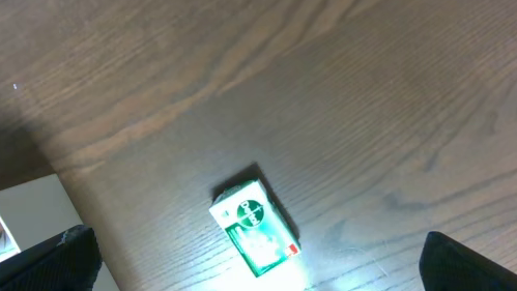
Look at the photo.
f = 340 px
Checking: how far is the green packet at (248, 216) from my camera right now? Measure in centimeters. approx. 32.7 centimeters
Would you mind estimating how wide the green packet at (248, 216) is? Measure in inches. approx. 2.1 inches
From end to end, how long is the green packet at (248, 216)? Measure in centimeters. approx. 8.8 centimeters
